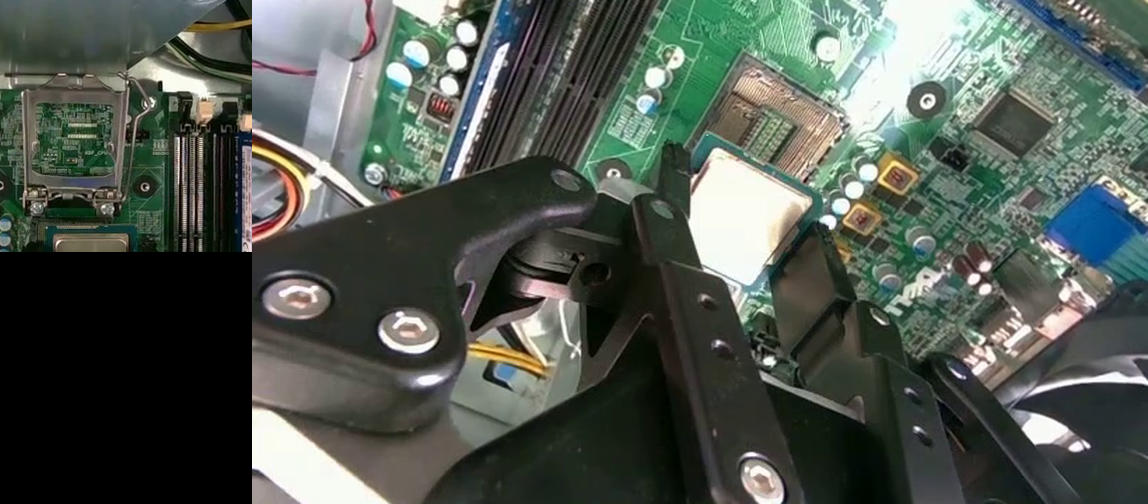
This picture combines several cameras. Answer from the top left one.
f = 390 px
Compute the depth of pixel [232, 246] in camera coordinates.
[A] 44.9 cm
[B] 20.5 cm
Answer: B
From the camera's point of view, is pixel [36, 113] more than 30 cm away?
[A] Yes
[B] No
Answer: B
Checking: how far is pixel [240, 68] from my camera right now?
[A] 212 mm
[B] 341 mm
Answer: A
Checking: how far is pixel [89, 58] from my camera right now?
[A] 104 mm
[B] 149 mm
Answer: B
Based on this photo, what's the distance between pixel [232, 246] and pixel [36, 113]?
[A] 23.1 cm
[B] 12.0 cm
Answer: B
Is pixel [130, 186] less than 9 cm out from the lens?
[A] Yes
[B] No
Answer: B
